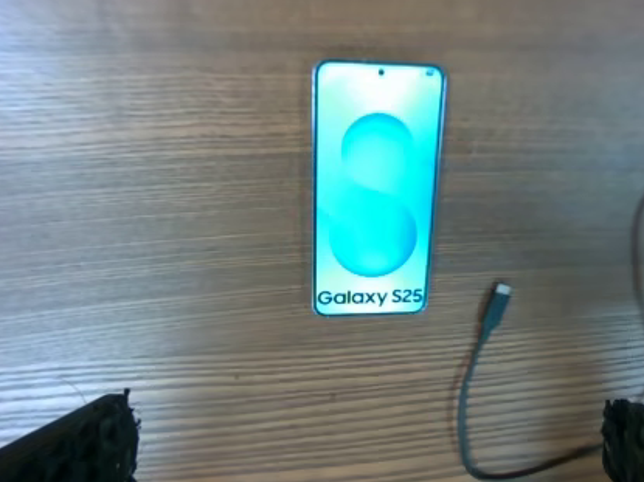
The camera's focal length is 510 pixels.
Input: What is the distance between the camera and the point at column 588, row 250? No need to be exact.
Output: ~32 cm.
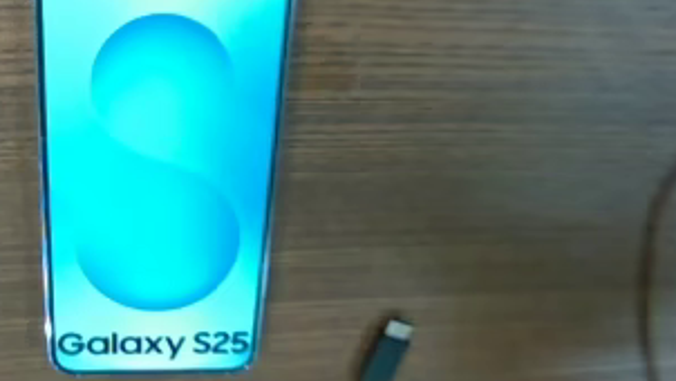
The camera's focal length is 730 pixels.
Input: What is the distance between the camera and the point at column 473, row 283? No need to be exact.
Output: ~27 cm.
